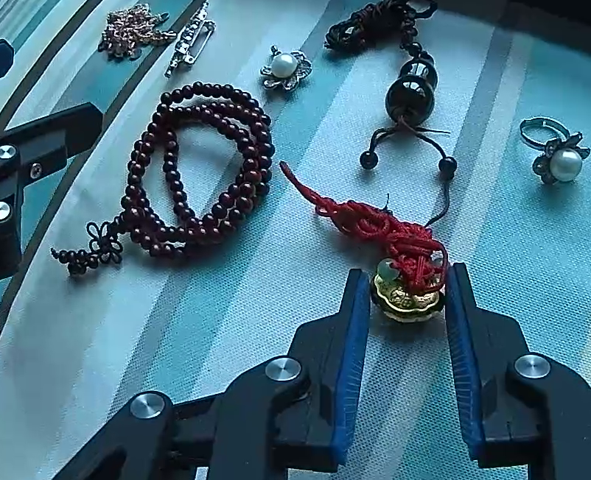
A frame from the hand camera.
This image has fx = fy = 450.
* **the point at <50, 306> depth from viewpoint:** 162 mm
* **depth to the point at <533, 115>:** 141 mm
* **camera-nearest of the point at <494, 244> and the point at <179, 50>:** the point at <494, 244>
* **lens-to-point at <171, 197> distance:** 165 mm
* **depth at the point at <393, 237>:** 126 mm
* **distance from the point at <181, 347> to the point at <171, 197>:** 55 mm
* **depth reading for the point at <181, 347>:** 144 mm
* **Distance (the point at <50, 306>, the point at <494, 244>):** 167 mm
